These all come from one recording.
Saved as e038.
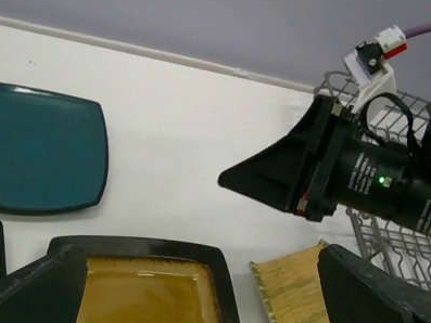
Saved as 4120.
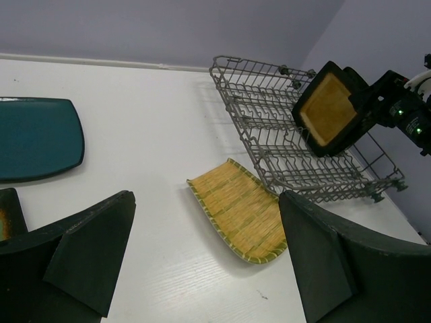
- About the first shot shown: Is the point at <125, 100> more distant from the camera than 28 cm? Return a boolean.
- True
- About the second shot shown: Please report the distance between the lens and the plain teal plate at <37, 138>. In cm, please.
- 44.8 cm.
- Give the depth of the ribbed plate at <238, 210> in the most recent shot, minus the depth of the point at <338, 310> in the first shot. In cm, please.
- 39.7 cm.
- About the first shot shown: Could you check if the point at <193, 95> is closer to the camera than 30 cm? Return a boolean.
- False
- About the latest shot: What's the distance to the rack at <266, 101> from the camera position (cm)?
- 82.1 cm.
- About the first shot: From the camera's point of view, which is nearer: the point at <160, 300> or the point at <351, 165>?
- The point at <351, 165>.
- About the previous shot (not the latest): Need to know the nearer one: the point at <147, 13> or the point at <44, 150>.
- The point at <44, 150>.
